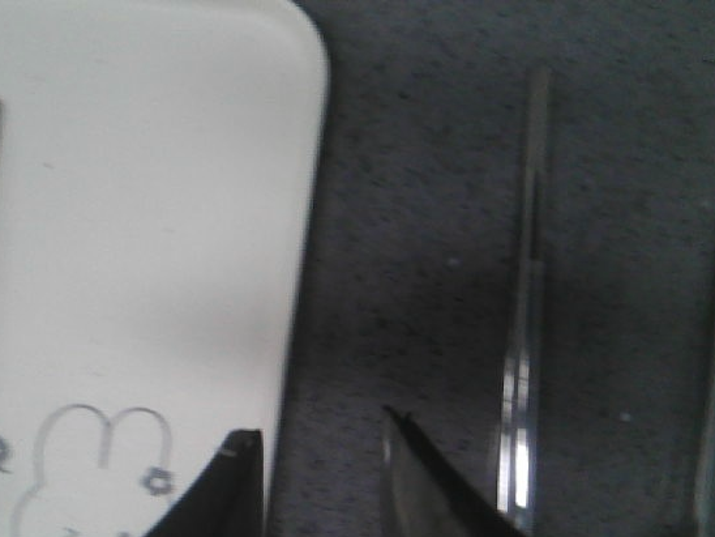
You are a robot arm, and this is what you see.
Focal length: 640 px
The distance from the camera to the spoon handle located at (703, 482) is 25.3 centimeters.
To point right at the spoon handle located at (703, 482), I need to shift 14.9 centimeters right and 8.5 centimeters down.
